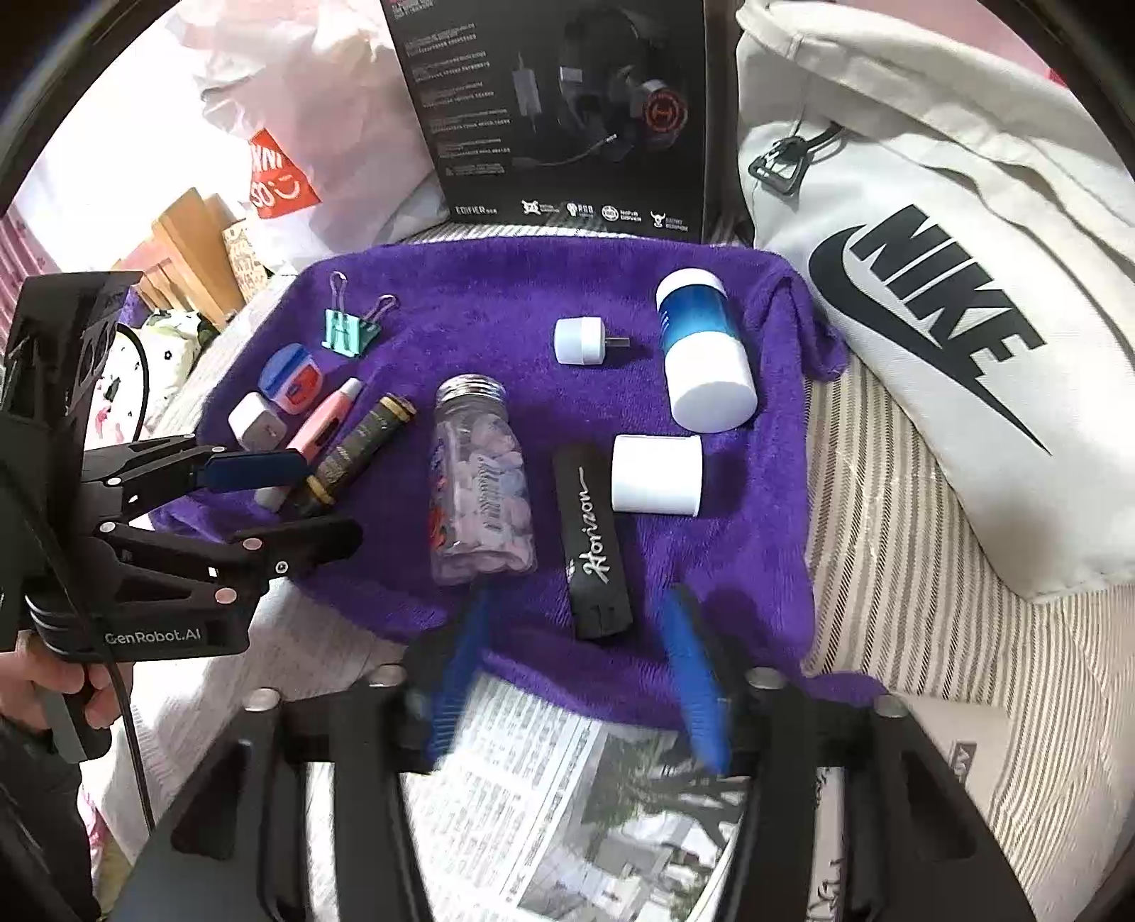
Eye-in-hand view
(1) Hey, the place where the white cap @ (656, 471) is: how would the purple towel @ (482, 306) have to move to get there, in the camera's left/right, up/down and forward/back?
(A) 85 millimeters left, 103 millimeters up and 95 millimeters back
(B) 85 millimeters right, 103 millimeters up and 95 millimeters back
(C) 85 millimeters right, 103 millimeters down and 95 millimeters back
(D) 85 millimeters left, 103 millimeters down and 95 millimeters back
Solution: C
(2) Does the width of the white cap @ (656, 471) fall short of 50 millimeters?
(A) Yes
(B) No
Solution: A
